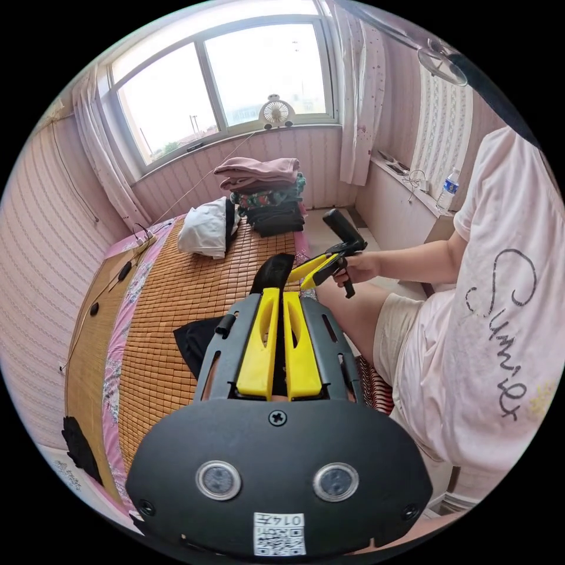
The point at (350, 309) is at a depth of 465 millimetres.
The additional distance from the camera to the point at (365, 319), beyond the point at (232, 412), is 379 millimetres.
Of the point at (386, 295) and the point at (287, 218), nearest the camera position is the point at (386, 295).
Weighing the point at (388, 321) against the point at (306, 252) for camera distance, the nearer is the point at (388, 321).
